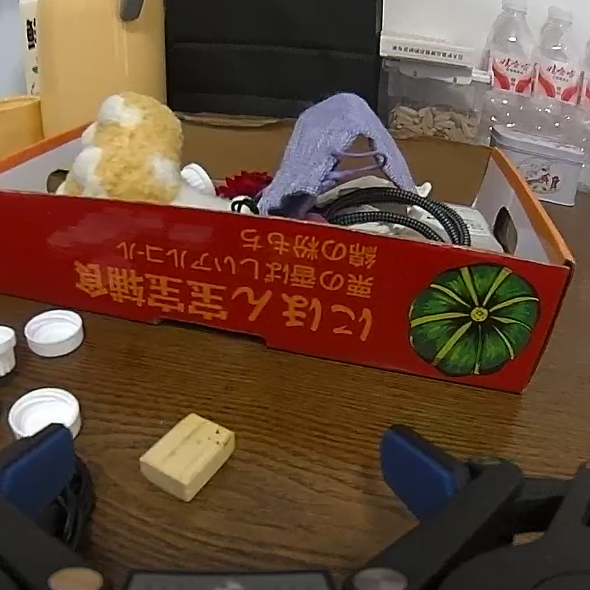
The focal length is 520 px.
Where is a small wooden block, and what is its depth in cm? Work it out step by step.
Position in the image: (187, 455)
Opposite edges: (166, 433), (212, 476)
Size in pixels = √((212 - 166)² + (476 - 433)²) = 63 px
Real size ≈ 2.4 cm
Depth = focal length · real size / size in pixels = 520 · 2.4 / 63 = 19.8 cm
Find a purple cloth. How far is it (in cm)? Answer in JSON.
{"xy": [333, 145], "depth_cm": 22.1}
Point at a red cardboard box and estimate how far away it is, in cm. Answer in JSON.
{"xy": [299, 293], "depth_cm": 23.2}
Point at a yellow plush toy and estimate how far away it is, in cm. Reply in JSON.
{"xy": [129, 145], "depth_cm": 25.6}
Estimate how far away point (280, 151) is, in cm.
43.0
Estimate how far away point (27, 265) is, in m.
0.28
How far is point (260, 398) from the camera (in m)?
0.23
